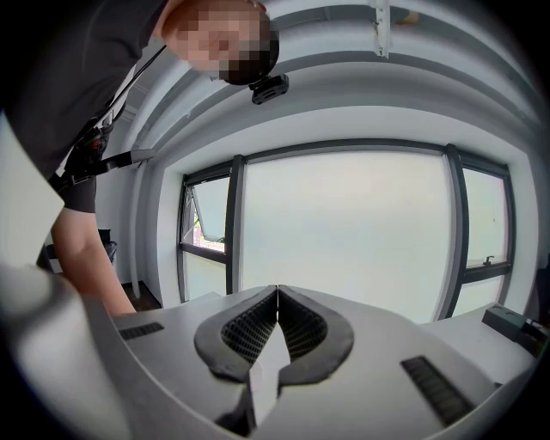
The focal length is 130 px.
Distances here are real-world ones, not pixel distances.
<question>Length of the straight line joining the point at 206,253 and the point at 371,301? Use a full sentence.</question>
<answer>The straight-line distance between the point at 206,253 and the point at 371,301 is 138.7 cm.</answer>
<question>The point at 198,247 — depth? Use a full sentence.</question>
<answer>The point at 198,247 has a depth from the camera of 119.1 cm.</answer>
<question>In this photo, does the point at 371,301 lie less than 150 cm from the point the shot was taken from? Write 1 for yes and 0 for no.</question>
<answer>1</answer>
